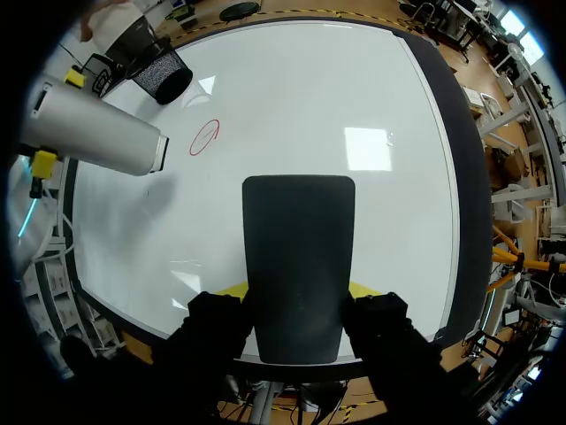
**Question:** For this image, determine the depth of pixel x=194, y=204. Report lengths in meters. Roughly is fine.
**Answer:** About 0.21 meters.

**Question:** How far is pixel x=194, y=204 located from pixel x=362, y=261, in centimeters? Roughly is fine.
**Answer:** About 21 centimeters.

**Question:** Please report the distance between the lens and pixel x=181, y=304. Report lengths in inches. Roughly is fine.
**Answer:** About 8 inches.

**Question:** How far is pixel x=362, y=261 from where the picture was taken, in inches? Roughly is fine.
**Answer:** About 8 inches.

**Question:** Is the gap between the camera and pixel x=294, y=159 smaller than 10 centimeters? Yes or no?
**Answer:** No.

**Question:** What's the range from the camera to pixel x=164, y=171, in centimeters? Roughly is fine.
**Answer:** About 22 centimeters.

